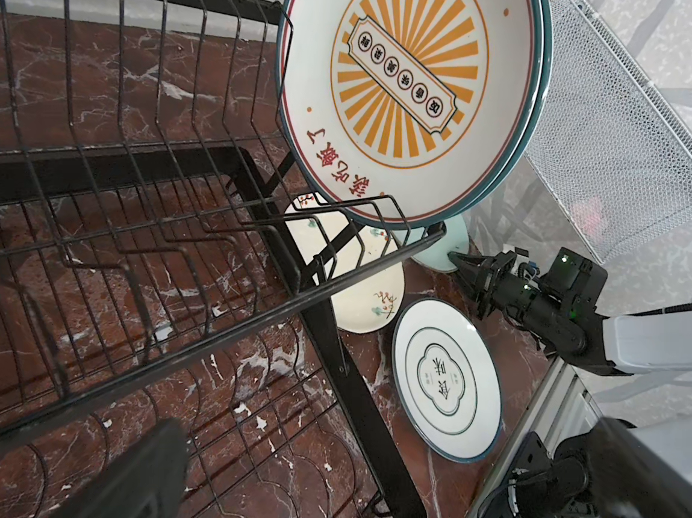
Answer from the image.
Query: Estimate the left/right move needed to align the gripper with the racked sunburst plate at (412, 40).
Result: The off-center distance of the racked sunburst plate at (412, 40) from the gripper centerline is 0.016 m to the right.
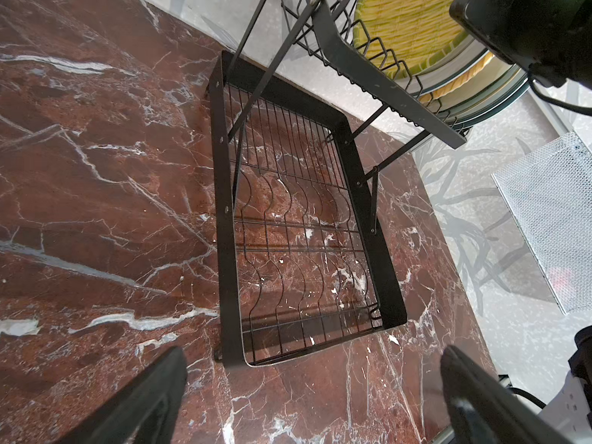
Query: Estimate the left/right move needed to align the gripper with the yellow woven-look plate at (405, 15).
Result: The off-center distance of the yellow woven-look plate at (405, 15) from the gripper centerline is 0.104 m to the right.
